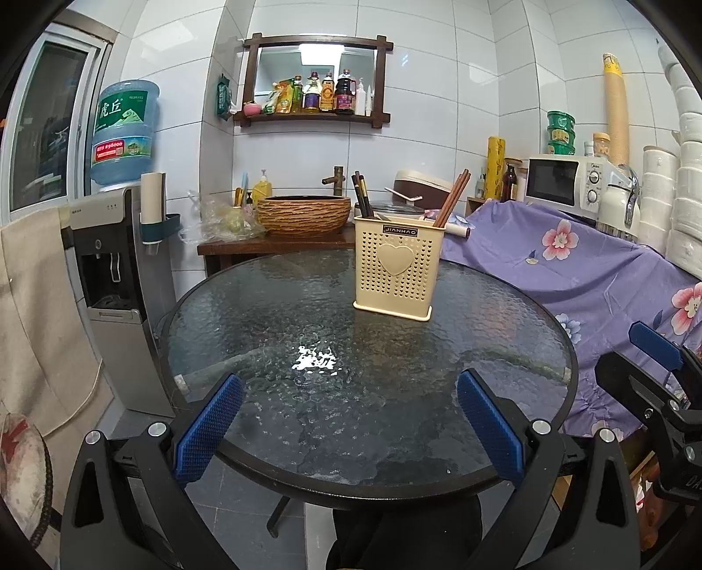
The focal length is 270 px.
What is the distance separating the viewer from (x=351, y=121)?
1157 millimetres

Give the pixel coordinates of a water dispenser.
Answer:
(119,246)

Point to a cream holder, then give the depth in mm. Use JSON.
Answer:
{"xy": [395, 268], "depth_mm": 416}

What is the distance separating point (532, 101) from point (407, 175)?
0.86 meters

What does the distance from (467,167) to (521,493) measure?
5.288 ft

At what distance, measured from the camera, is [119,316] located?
0.70m

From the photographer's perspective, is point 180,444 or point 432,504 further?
point 432,504

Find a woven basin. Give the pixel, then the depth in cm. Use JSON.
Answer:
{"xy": [303, 213], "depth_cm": 91.3}

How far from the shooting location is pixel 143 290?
0.73 meters

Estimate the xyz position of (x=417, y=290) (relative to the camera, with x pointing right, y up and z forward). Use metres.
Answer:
(0.107, 0.007, 0.419)

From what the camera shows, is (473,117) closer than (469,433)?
No

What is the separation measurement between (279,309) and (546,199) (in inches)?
44.84

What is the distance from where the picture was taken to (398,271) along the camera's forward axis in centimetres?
41.7

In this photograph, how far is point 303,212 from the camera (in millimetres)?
913

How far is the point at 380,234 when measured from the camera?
1.330 ft

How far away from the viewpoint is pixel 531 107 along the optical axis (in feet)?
2.94

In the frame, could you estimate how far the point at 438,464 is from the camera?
19.3cm

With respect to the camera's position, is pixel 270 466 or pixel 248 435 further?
pixel 248 435

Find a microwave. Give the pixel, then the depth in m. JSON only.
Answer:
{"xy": [566, 180], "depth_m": 0.740}

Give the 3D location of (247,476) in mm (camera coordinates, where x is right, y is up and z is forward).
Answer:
(-92, -162, 187)

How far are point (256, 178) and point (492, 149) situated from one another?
1.24 m

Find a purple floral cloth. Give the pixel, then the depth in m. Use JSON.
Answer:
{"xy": [579, 268], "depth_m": 0.614}

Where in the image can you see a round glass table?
(272,307)
